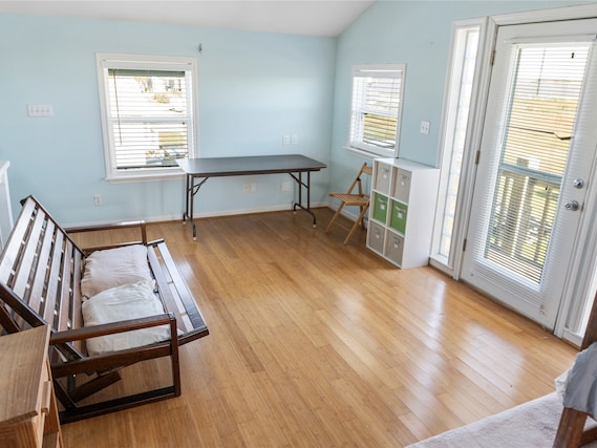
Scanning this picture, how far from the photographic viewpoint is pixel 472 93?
11.3ft

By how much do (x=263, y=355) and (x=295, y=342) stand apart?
238 millimetres

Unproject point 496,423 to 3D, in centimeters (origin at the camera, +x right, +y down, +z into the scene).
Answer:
(96, 97, 222)

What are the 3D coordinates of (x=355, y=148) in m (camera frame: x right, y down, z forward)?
(0.65, -0.87, 5.23)

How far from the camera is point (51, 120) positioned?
435cm

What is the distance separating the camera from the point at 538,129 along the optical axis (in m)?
3.01

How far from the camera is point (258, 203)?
5515 mm

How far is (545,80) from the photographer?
2.93m

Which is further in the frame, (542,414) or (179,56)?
(179,56)

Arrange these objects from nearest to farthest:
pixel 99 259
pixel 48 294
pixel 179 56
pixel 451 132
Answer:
1. pixel 48 294
2. pixel 99 259
3. pixel 451 132
4. pixel 179 56

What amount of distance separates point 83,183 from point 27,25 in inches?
58.9

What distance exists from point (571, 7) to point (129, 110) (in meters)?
3.87

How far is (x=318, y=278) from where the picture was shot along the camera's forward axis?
12.4 ft

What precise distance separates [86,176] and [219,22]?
2.08m

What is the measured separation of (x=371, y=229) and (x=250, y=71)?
2204 mm

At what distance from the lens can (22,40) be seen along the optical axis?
4.07 m

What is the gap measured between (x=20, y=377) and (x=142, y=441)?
109 centimetres

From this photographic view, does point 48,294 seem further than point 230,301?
No

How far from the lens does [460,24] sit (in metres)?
3.52

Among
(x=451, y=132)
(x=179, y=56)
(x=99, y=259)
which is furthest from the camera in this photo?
(x=179, y=56)

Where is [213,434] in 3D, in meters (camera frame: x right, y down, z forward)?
(-0.39, 0.98, 2.10)

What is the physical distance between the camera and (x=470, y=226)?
361 cm

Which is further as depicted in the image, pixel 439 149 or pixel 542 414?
pixel 439 149
